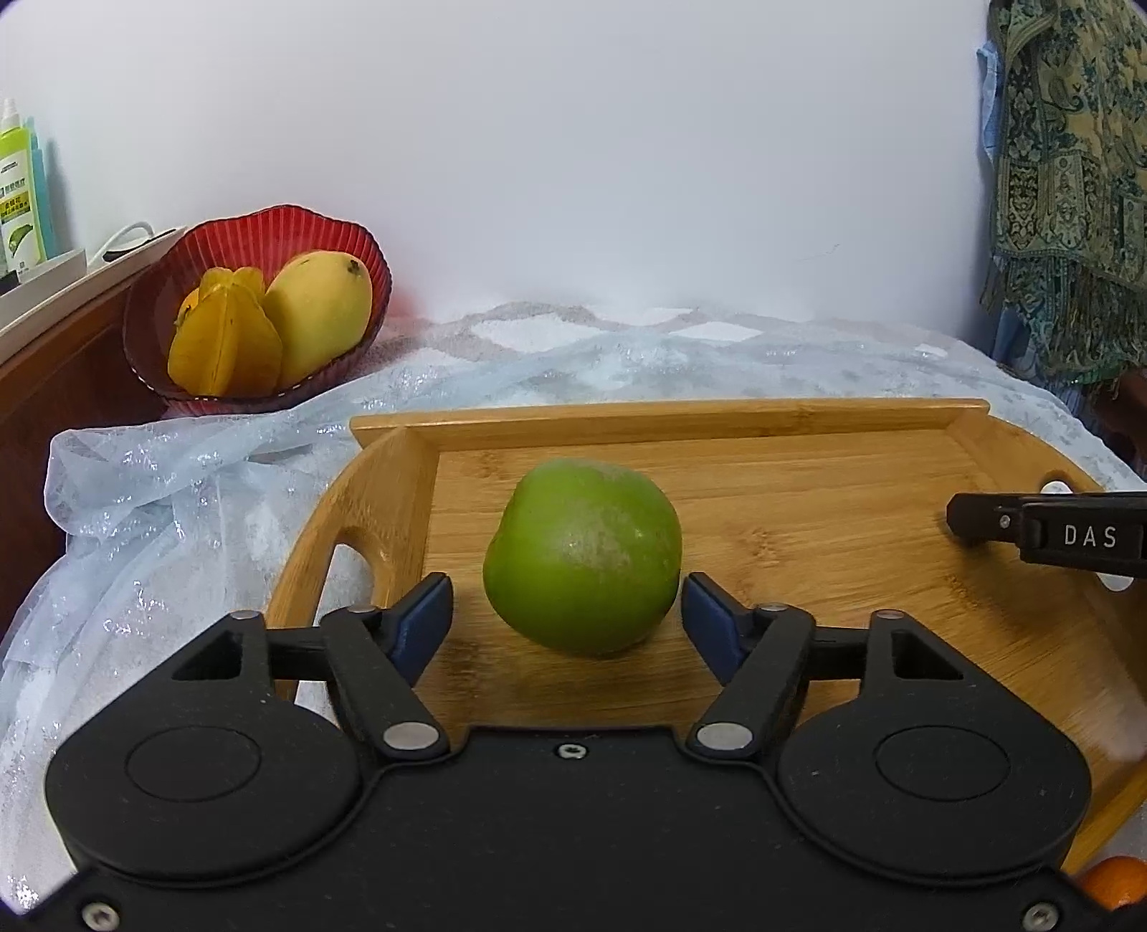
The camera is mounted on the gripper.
* **the green fruit at x=583, y=558 est. width:** 1.9 inches.
